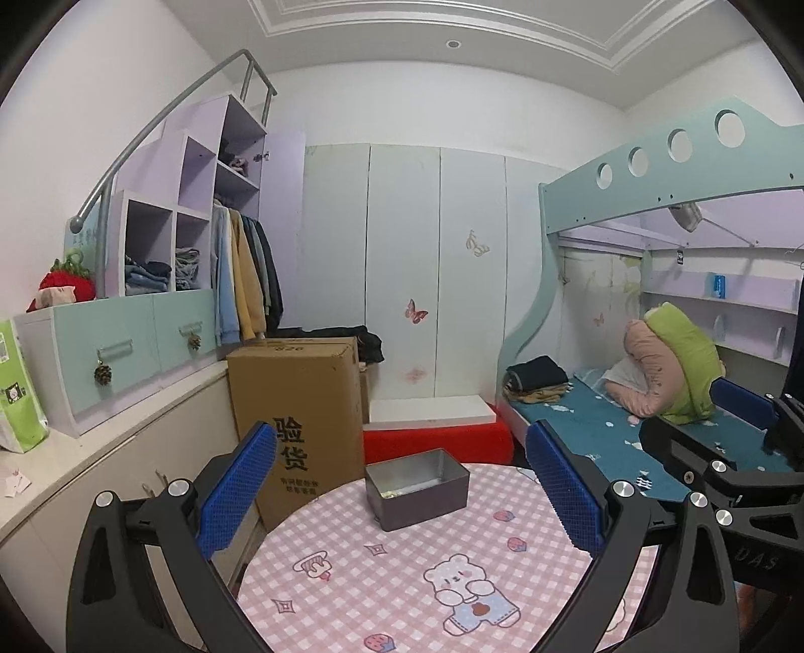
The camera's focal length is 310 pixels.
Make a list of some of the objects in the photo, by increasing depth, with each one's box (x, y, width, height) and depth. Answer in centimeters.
- gray metal box: [365, 449, 105, 82]; 48.9 cm
- folded dark clothing: [142, 261, 29, 18]; 73.2 cm
- brown cardboard box: [228, 339, 136, 191]; 98.7 cm
- hanging jacket: [211, 204, 29, 142]; 106.4 cm
- pink pillow: [606, 320, 79, 98]; 110.5 cm
- black garment: [255, 221, 28, 115]; 147.1 cm
- black garment: [275, 325, 109, 39]; 147.1 cm
- folded dark clothing: [504, 356, 64, 37]; 156.6 cm

